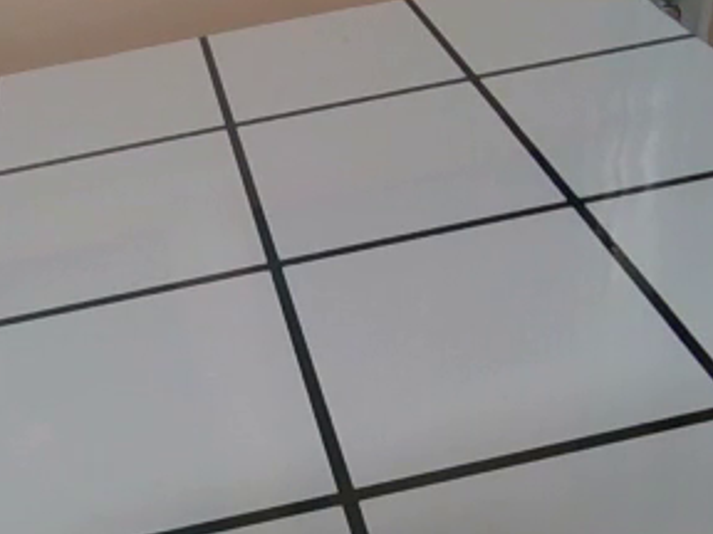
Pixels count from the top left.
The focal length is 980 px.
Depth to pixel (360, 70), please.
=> 422 mm
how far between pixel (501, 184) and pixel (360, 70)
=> 111 mm
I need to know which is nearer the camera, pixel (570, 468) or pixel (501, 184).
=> pixel (570, 468)
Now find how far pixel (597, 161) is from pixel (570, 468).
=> 143 mm
